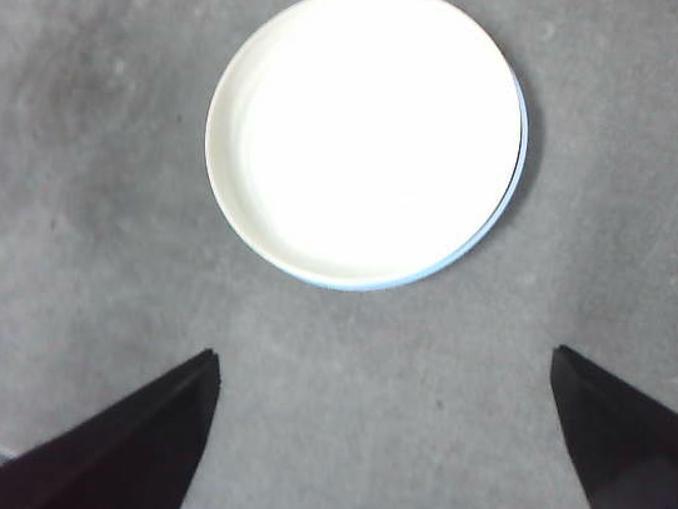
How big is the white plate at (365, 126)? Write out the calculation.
True size: about 20.5 cm
Edge pixels: (237, 233), (491, 43)
Size in the image = sqrt((491 - 237)^2 + (233 - 43)^2) = 317 px
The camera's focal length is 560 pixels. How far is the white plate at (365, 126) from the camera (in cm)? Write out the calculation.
Distance from the camera = focal length * true size / size in the image = 560 * 20.5 / 317 = 36.2 cm
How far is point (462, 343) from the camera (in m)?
0.335
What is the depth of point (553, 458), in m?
0.306
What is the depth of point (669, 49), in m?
0.369
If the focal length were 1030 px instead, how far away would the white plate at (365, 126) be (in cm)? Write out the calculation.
Distance from the camera = focal length * true size / size in the image = 1030 * 20.5 / 317 = 66.6 cm
